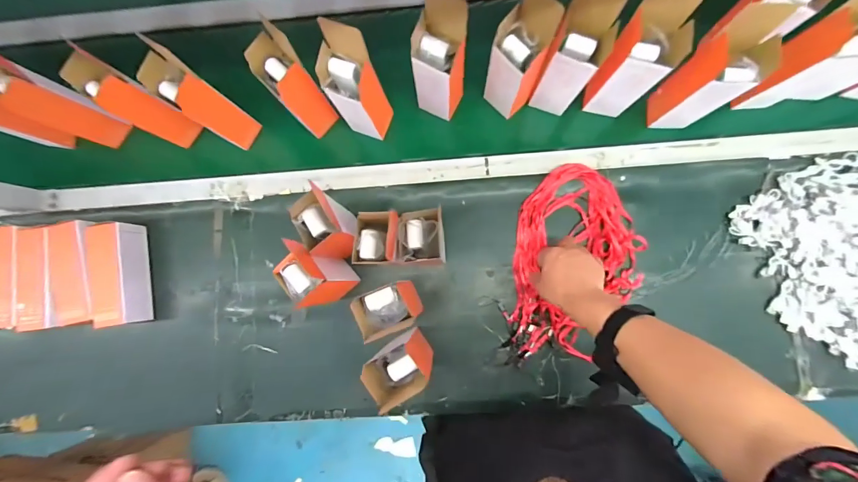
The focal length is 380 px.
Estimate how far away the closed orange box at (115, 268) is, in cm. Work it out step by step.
Edges: (113, 221), (123, 324)
Real size: about 18.7 cm
Apparent size = sqrt((123 - 113)^2 + (324 - 221)^2) = 103 px
Distance from the camera = focal length * real size / apparent size = 380 * 18.7 / 103 = 69.0 cm
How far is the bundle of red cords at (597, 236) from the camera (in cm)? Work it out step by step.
Edges: (595, 169), (567, 353)
Real size: about 32.5 cm
Apparent size = sqrt((595 - 567)^2 + (353 - 169)^2) = 186 px
Distance from the camera = focal length * real size / apparent size = 380 * 32.5 / 186 = 66.4 cm
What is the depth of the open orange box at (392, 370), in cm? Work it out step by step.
Edges: (366, 390), (432, 349)
Real size: about 11.8 cm
Apparent size = sqrt((432 - 366)^2 + (390 - 349)^2) = 78 px
Distance from the camera = focal length * real size / apparent size = 380 * 11.8 / 78 = 57.5 cm
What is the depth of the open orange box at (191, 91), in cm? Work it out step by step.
Edges: (136, 34), (259, 133)
Real size: about 25.4 cm
Apparent size = sqrt((259 - 136)^2 + (133 - 34)^2) = 158 px
Distance from the camera = focal length * real size / apparent size = 380 * 25.4 / 158 = 61.1 cm
